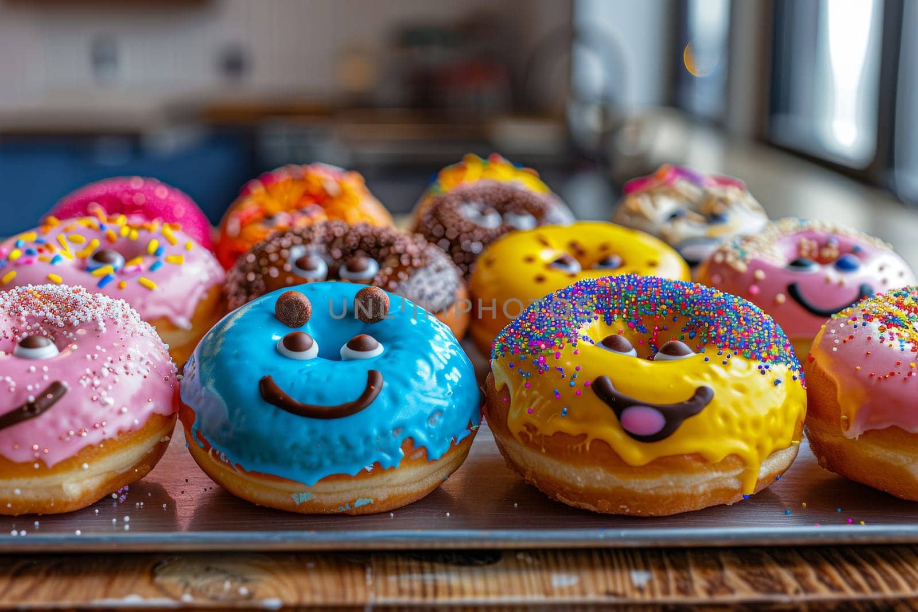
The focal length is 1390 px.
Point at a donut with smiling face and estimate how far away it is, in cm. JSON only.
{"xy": [645, 396], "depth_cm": 43.8}
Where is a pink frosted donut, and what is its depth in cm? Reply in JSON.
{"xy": [137, 203], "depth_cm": 66.4}
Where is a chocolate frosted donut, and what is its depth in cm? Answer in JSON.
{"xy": [353, 265], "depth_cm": 54.9}
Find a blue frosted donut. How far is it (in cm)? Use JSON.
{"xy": [330, 401], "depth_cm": 44.2}
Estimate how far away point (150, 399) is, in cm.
45.6
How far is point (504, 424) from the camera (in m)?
0.463
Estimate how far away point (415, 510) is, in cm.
45.5
